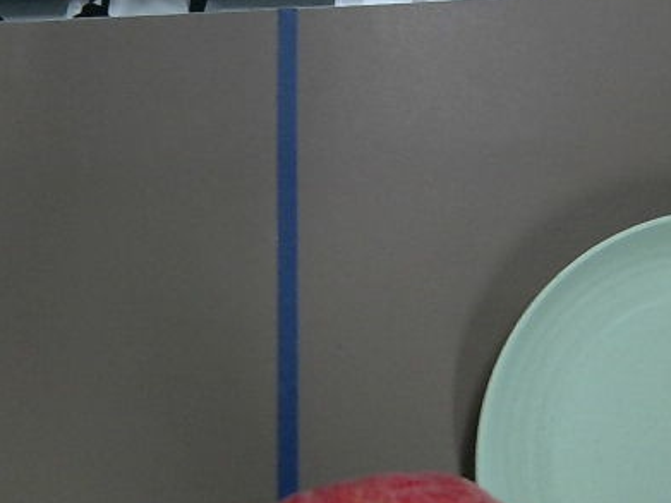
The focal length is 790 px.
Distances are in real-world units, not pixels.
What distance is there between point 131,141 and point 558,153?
214 millimetres

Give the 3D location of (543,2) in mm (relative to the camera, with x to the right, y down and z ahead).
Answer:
(106, -127, 398)

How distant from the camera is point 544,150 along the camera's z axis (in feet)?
1.290

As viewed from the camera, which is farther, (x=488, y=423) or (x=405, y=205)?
(x=405, y=205)

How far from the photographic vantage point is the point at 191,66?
1.298ft

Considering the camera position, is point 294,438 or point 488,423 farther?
point 294,438

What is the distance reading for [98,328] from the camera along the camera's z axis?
1.275 feet

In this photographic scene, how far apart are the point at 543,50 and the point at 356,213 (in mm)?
126

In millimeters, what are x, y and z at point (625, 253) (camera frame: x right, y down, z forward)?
(134, 1, 369)

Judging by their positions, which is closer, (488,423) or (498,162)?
(488,423)

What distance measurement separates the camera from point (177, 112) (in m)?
0.394

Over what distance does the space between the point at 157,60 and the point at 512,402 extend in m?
0.240

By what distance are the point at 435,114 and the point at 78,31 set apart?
187 millimetres

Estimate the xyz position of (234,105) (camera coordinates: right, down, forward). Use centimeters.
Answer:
(-5.1, -7.4, 39.5)

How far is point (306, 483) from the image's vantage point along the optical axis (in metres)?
0.384

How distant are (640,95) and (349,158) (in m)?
0.150

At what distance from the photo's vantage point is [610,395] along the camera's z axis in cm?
37.8

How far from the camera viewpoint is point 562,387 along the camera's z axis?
1.232 feet

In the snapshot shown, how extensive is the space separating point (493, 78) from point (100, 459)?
268 mm

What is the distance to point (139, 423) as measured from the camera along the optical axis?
38.6 cm

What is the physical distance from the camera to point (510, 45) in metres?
0.396
